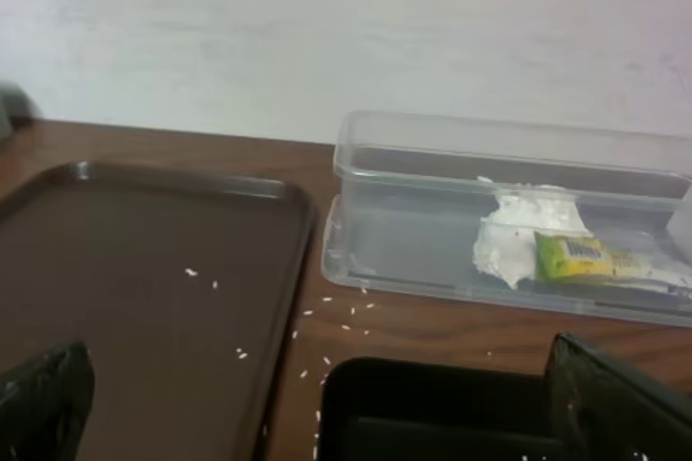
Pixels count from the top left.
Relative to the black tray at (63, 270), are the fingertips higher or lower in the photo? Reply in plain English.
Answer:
In the photo, the fingertips appear lower than the black tray at (63, 270).
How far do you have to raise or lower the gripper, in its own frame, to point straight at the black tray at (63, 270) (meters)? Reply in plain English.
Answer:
Move the gripper 0.129 m down.
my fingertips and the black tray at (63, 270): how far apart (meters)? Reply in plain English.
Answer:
The black tray at (63, 270) is 0.344 m away.
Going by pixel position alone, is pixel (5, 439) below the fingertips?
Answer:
Yes.
